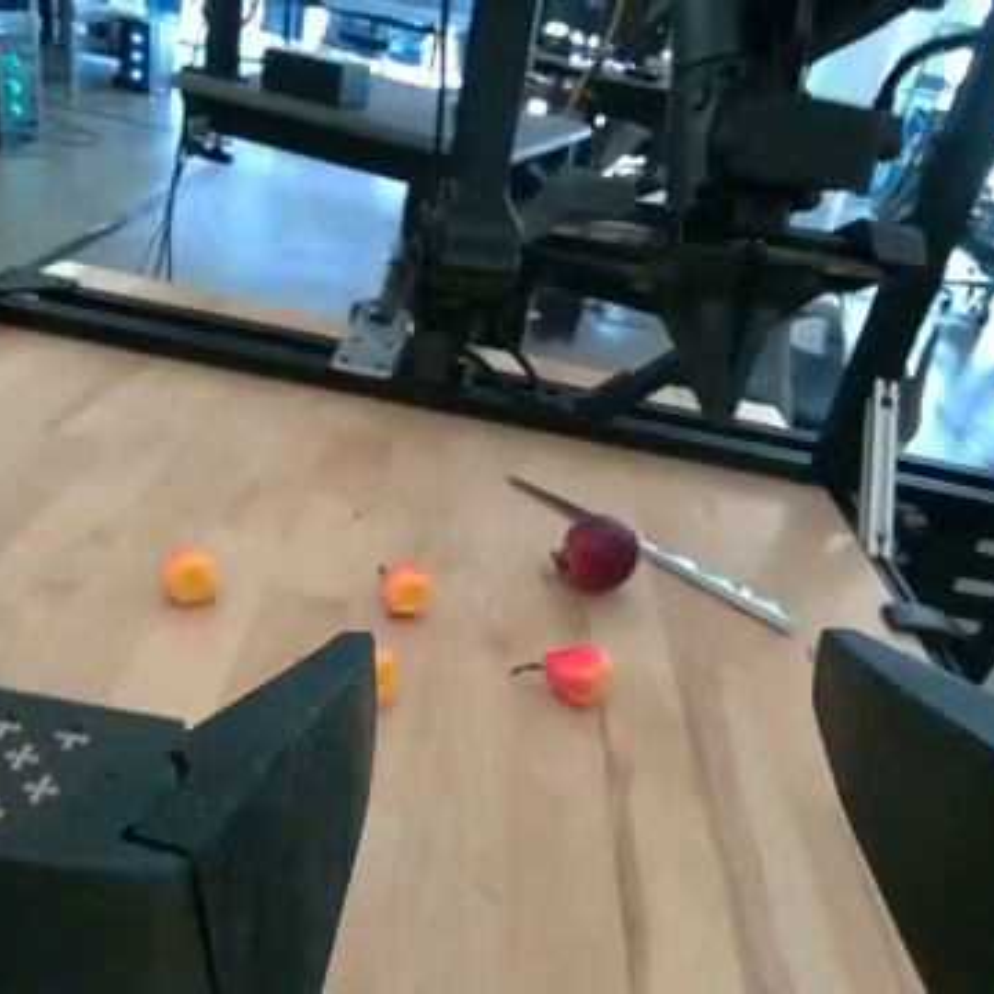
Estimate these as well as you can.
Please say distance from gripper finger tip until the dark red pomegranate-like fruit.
44.4 centimeters
